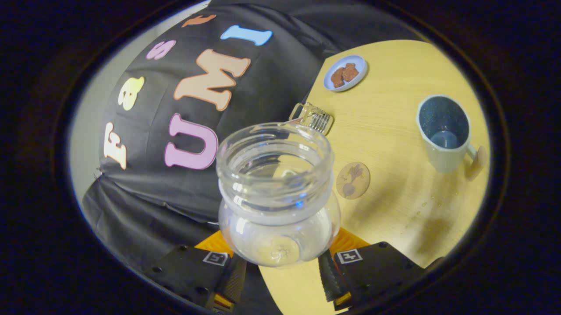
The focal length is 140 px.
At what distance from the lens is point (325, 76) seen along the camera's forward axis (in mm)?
445

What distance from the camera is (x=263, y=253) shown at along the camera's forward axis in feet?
0.25

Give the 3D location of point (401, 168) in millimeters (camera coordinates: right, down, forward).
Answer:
(206, 11, 190)

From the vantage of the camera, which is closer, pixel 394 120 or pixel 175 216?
pixel 394 120

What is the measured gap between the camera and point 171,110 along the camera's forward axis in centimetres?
50.4

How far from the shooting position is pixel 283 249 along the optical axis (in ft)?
0.25

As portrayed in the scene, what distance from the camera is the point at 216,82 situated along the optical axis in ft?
1.73

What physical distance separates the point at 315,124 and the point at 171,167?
2.517ft

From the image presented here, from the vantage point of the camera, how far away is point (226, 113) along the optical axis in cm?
61.6

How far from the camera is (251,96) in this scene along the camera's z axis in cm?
61.8

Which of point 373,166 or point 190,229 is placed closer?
point 373,166

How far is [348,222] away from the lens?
0.808 feet

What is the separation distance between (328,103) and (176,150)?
29.67 inches

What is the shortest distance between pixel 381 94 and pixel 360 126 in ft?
0.41

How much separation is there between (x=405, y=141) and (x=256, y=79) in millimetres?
682

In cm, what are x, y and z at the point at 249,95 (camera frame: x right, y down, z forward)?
(-17.1, -37.9, 61.1)

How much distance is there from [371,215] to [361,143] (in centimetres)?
18.2

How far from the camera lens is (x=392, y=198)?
0.619ft

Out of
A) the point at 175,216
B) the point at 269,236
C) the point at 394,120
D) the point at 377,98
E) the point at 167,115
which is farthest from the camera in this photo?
the point at 175,216

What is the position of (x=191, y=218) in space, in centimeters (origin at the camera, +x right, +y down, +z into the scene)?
(-57.9, 40.0, 69.2)

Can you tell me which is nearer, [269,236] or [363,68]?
[269,236]

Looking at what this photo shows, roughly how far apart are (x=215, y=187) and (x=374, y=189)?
0.76m

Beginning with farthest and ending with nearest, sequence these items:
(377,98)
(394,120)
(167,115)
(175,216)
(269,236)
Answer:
(175,216), (167,115), (377,98), (394,120), (269,236)
